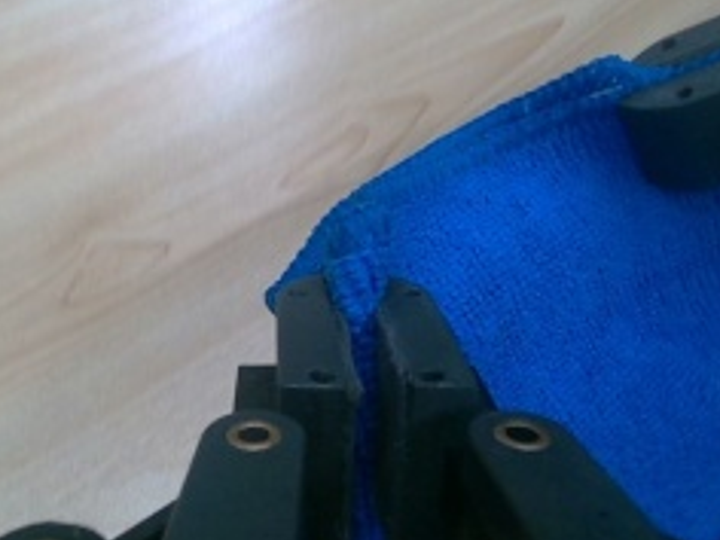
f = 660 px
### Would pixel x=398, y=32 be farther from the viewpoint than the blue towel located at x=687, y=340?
yes

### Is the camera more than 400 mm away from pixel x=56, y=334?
no

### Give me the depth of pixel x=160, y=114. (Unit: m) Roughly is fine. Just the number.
0.20

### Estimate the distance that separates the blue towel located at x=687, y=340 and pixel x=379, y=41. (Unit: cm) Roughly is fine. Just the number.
15

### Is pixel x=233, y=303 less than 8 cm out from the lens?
no

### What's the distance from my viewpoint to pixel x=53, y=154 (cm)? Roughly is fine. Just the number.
19

